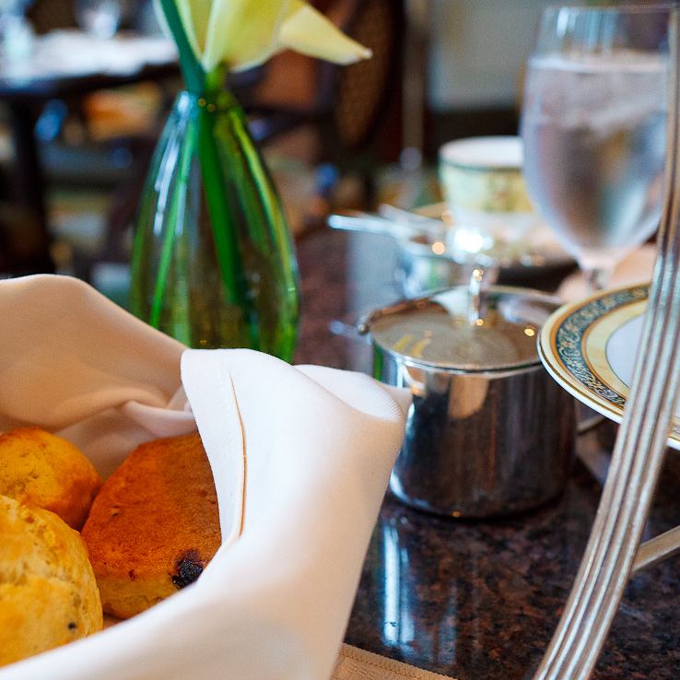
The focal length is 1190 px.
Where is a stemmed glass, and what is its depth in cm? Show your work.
Pixel: (597, 128)
Endpoints: (594, 290), (603, 5)
Size in pixels = √((603 - 594)² + (290 - 5)²) = 285 px
True size ≈ 13.8 cm
Distance from the camera = focal length × true size / size in pixels = 1190 × 13.8 / 285 = 57.6 cm
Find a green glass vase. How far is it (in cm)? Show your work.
Pixel: (214, 236)
Endpoints: (188, 91), (228, 345)
Size in pixels = √((228 - 188)² + (345 - 91)²) = 257 px
True size ≈ 10.5 cm
Distance from the camera = focal length × true size / size in pixels = 1190 × 10.5 / 257 = 48.6 cm
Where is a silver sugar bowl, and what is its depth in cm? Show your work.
Pixel: (475, 401)
Endpoints: (442, 292), (508, 513)
Size in pixels = √((508 - 442)² + (513 - 292)²) = 231 px
True size ≈ 8.5 cm
Distance from the camera = focal length × true size / size in pixels = 1190 × 8.5 / 231 = 43.8 cm
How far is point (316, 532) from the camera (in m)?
0.296
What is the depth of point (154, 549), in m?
0.351
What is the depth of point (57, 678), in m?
0.265
